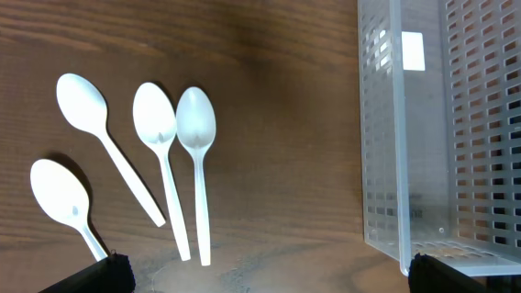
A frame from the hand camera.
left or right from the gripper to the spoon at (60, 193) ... left
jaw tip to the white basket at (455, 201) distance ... 12.0 in
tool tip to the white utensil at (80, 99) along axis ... 8.0 in
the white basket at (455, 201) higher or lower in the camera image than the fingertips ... higher
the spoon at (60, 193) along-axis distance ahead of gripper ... 6.1 in
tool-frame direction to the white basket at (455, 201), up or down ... down
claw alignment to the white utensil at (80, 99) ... left by 6.9 in / up by 0.2 in
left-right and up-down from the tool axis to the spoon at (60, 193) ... left by 7.4 in / down by 2.6 in
